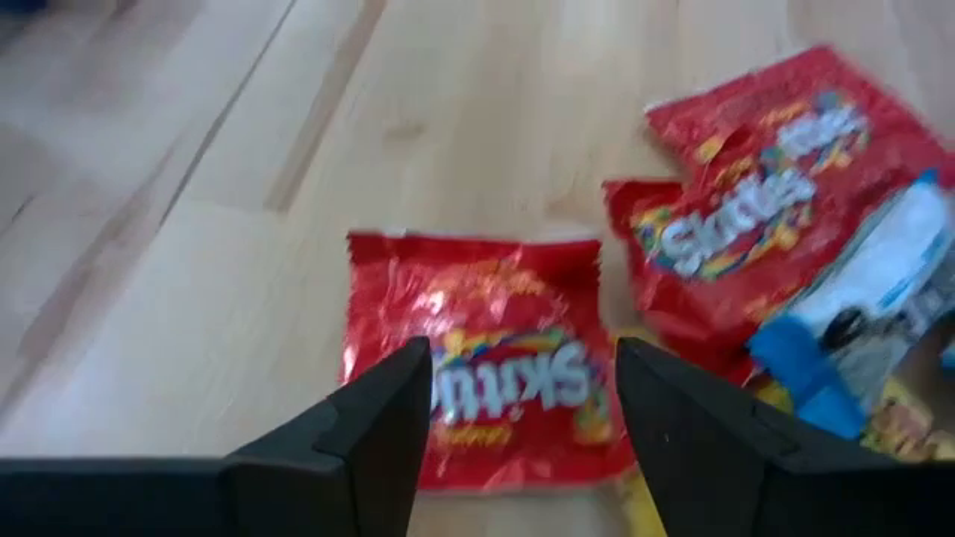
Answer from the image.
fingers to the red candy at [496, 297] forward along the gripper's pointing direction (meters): 0.021
